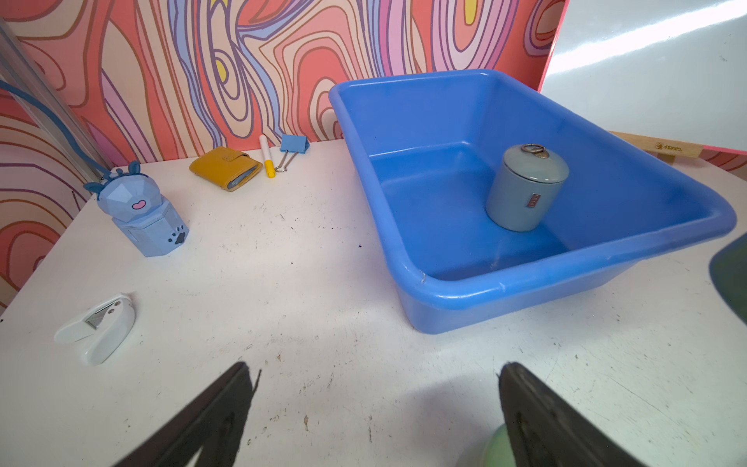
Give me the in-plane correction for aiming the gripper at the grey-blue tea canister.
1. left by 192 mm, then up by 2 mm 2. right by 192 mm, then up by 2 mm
2. right by 192 mm, then up by 2 mm
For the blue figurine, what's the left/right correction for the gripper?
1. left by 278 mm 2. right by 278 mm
1. left by 278 mm
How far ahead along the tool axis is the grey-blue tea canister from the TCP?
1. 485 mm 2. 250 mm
2. 250 mm
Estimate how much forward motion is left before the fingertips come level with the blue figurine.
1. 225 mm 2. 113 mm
1. 225 mm
